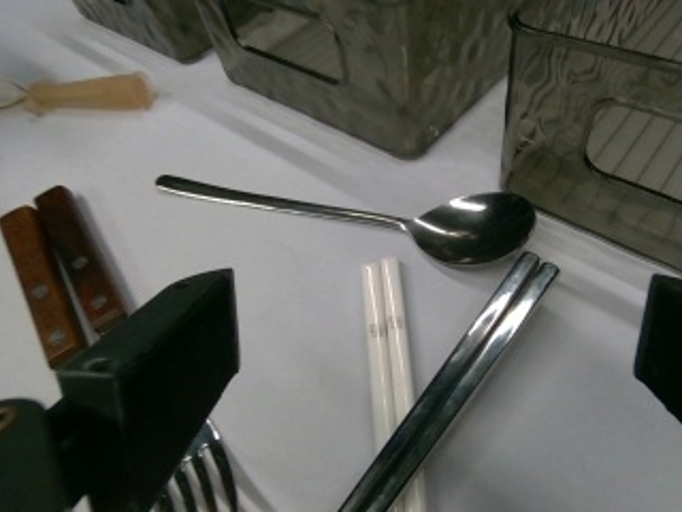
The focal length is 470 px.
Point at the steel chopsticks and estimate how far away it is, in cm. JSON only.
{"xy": [450, 393], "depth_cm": 15.0}
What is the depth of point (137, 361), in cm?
6.1
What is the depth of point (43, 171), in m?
0.25
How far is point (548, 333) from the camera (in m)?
0.16
